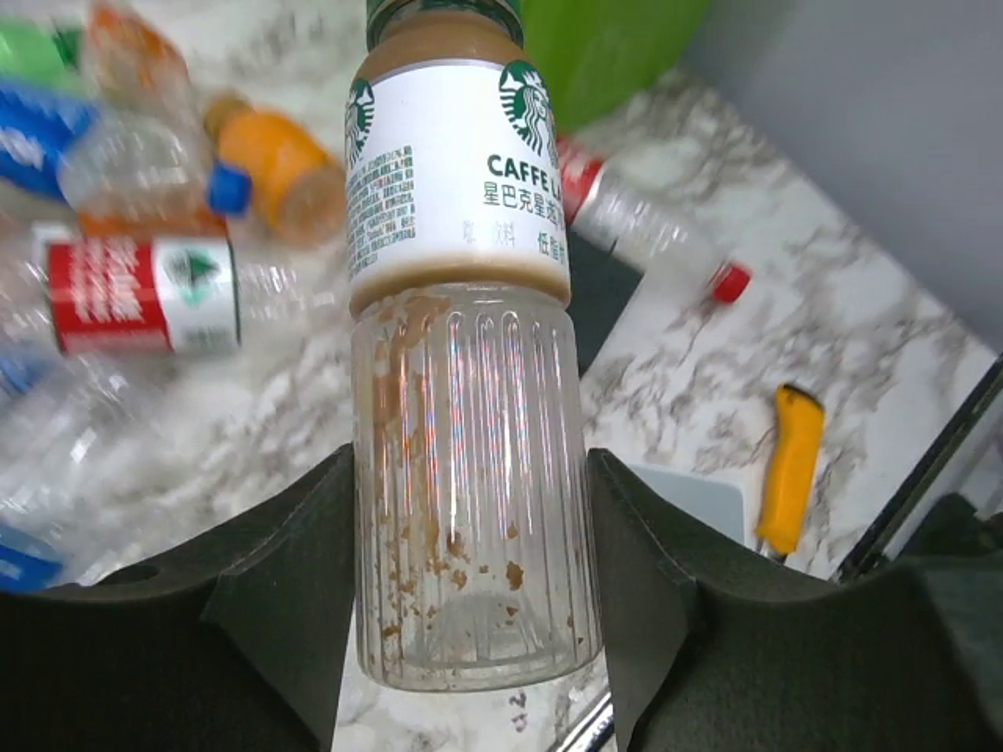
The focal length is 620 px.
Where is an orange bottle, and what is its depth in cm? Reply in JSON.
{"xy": [298, 179], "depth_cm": 39.0}
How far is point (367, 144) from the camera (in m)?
0.133
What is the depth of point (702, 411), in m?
0.458
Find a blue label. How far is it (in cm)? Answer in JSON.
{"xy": [43, 121], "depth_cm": 34.3}
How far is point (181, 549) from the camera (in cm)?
8.6
